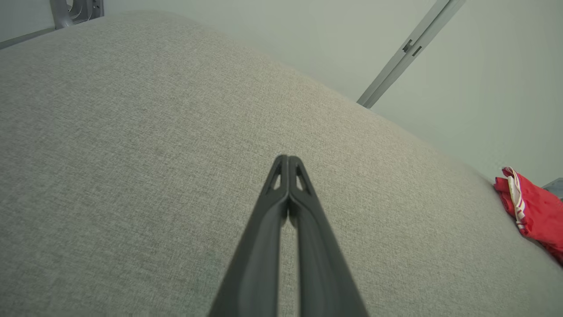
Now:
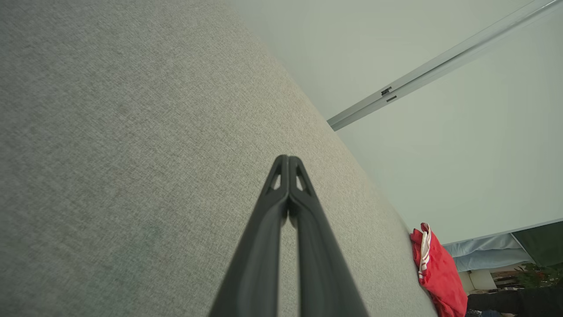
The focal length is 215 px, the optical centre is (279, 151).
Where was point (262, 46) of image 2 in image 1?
[263, 57]
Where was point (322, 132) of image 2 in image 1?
[349, 111]
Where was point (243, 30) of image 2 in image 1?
[241, 50]
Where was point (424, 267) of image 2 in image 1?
[521, 216]
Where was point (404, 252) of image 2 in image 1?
[491, 205]
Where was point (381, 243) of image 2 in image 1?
[455, 202]
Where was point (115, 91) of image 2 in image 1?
[150, 139]
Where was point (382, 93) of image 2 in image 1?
[404, 50]
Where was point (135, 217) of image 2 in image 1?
[193, 233]
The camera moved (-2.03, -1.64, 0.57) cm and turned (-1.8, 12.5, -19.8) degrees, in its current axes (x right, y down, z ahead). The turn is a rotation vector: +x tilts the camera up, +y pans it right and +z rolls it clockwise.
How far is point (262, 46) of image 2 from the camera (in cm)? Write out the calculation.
Match in image 1: (263, 57)
Lens distortion: small
Without the rotation = (263, 57) rotated by (1.8, -12.5, 19.8) degrees = (251, 39)
Shift in x = 251 - 262 = -11 px
Pixels from centre = 251 - 279 = -28 px
Depth = (focal length · move right - pixels from centre · move ahead) / shift = (215 · (-2.03) - (-28) · 0.57) / (-11) = (-436.45 - (-15.96)) / (-11) = -420.49 / (-11) = 38.2 cm
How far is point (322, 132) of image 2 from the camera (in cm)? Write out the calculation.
Match in image 1: (349, 111)
Lens distortion: small
Without the rotation = (349, 111) rotated by (1.8, -12.5, 19.8) degrees = (311, 123)
Shift in x = 311 - 322 = -11 px
Pixels from centre = 311 - 279 = 32 px
Depth = (focal length · move right - pixels from centre · move ahead) / shift = (215 · (-2.03) - 32 · 0.57) / (-11) = (-436.45 - 18.24) / (-11) = -454.69 / (-11) = 41.3 cm
